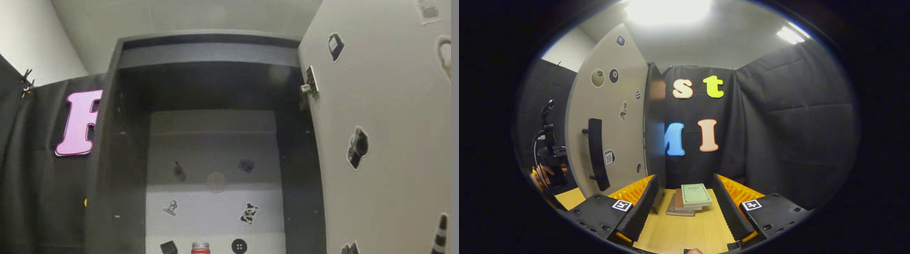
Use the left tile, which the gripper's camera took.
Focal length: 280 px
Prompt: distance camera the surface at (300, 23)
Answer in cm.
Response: Close to 242.4 centimetres.

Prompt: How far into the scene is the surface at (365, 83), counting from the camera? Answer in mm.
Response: Close to 298 millimetres.

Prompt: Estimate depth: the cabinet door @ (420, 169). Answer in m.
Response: Estimated at 0.196 metres.

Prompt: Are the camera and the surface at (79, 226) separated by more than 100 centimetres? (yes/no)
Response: no

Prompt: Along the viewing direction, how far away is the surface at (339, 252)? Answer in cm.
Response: The surface at (339, 252) sits about 32.1 centimetres away.

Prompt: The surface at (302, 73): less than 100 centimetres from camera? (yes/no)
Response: yes

